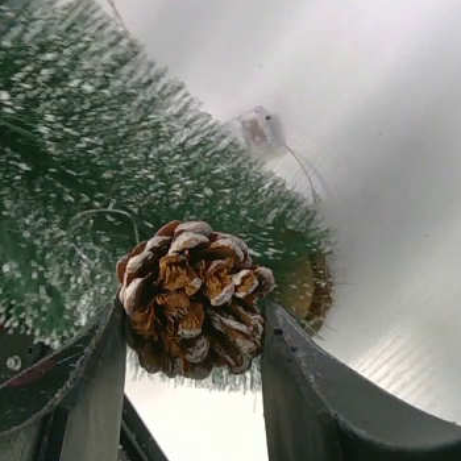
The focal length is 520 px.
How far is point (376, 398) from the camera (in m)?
0.08
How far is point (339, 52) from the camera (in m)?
0.38
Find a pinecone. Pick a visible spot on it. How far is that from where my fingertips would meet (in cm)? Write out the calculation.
Where the fingertips would meet: at (197, 315), depth ≈ 14.9 cm
Pinecone: at (191, 283), depth ≈ 12.7 cm
Forward = object depth - fingertip depth = 12.7 - 14.9 = -2.2 cm
Right of the fingertips ≈ -0.1 cm
Down from the fingertips ≈ -1.1 cm
Straight-line distance = √(forward² + right² + down²) = √((-2.2)² + (-0.1)² + (-1.1)²) = 2.5 cm
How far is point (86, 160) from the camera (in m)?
0.17
